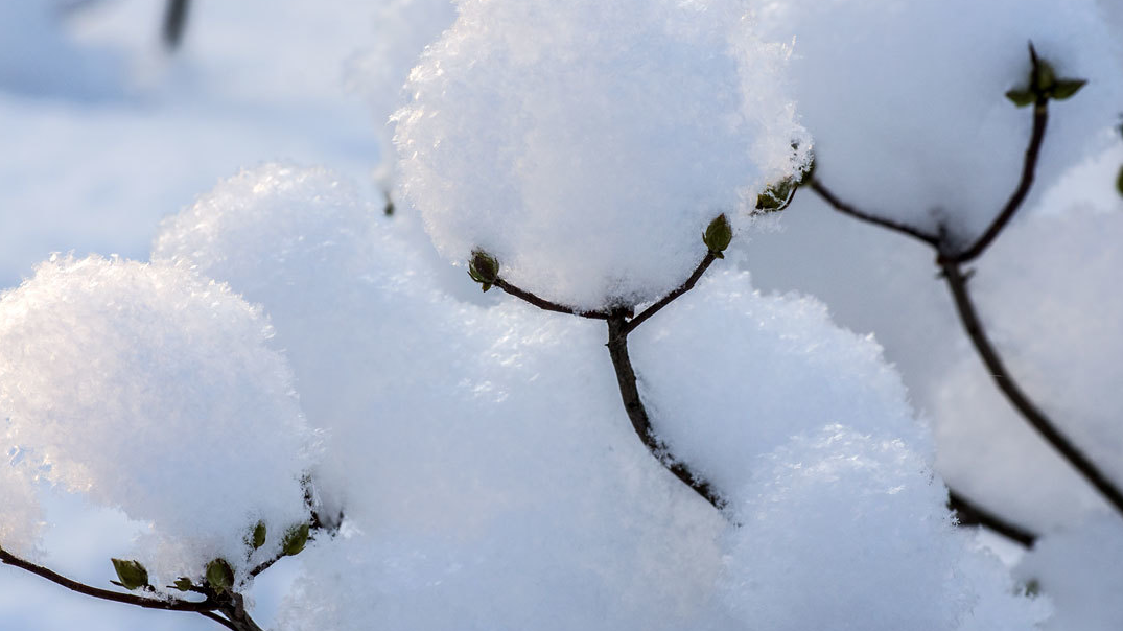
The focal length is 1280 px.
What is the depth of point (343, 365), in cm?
41.1
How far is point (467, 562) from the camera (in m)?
0.387
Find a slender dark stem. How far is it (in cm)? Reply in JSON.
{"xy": [206, 607], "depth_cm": 34.0}
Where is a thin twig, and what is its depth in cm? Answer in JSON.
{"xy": [102, 592], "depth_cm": 33.1}
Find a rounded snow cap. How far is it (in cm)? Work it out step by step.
Location: (591, 116)
Edge pixels: (400, 168), (782, 63)
Apparent span = sqrt((782 - 400)**2 + (168 - 63)**2) = 396 px
Actual span ~ 10.1 cm
Depth = focal length * actual span / apparent span = 1280 * 10.1 / 396 = 32.6 cm
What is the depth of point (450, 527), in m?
0.398
